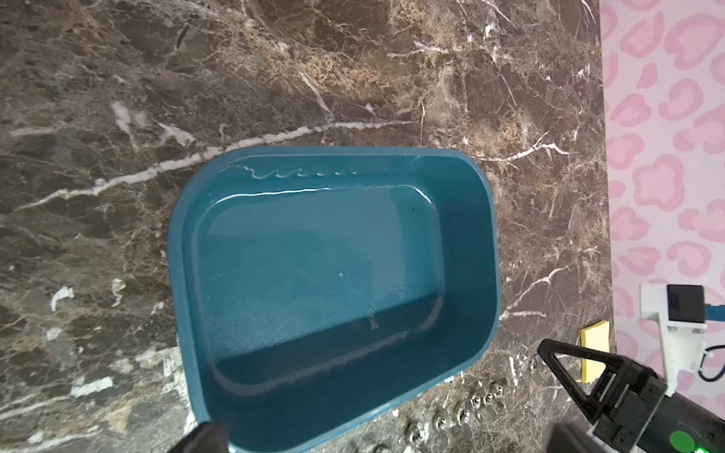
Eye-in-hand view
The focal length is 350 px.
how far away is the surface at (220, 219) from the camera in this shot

Around 0.240 m.

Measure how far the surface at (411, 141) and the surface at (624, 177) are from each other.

Around 0.512 m.

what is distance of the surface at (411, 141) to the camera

Around 0.332 m.

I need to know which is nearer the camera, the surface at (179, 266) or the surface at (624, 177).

The surface at (179, 266).

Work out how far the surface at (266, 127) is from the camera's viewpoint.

Around 0.261 m.

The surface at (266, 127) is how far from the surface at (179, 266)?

Around 0.126 m.

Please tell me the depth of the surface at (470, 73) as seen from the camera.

Around 0.380 m.

